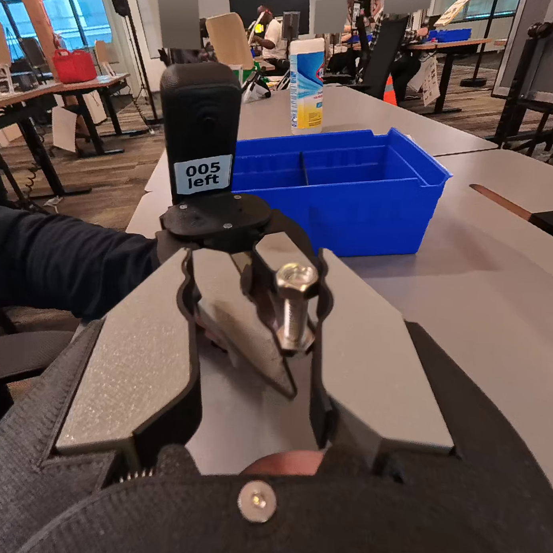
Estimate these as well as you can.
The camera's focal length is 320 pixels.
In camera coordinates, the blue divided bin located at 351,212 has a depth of 36.9 centimetres.
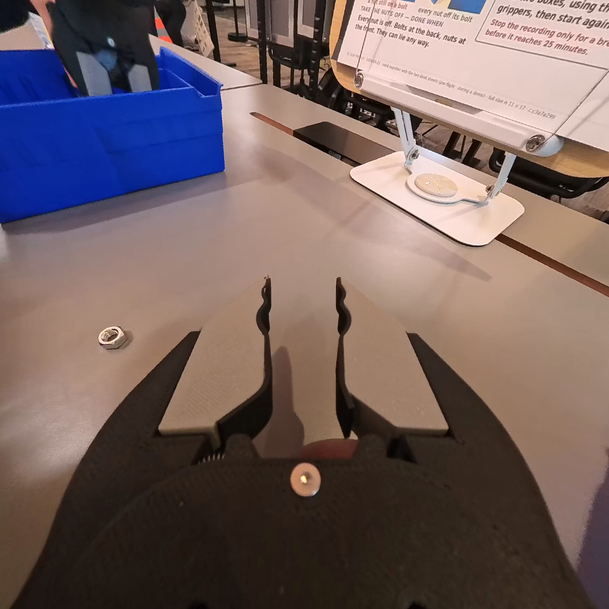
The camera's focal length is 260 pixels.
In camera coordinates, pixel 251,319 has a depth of 10.0 centimetres.
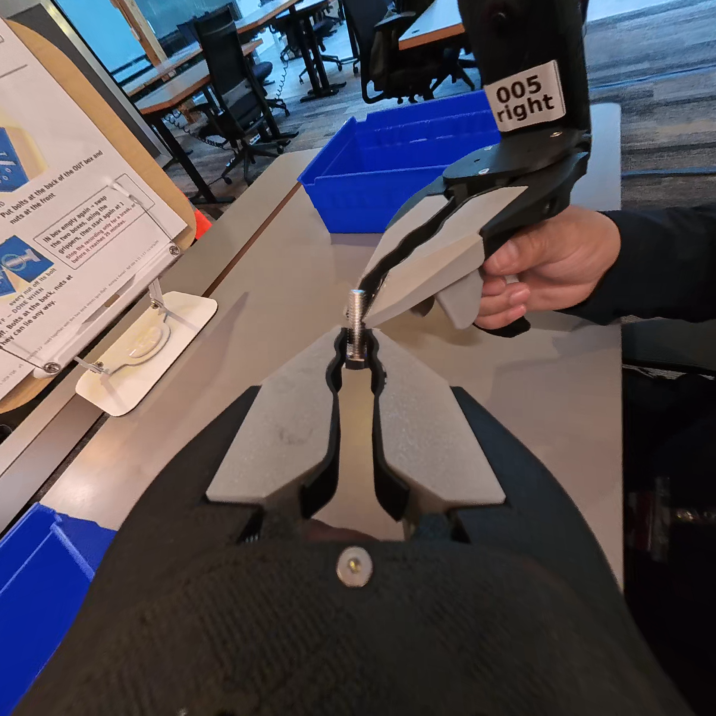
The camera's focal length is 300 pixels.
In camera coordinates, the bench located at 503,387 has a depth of 29.4 centimetres.
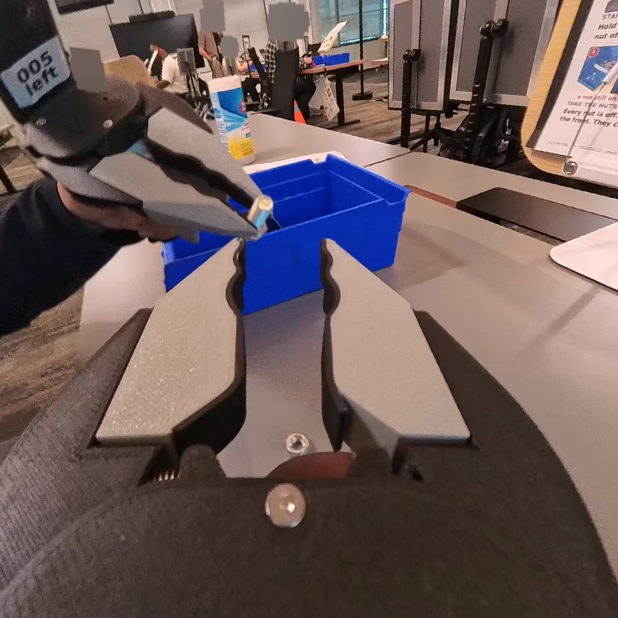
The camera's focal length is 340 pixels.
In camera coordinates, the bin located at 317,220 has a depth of 35.1 centimetres.
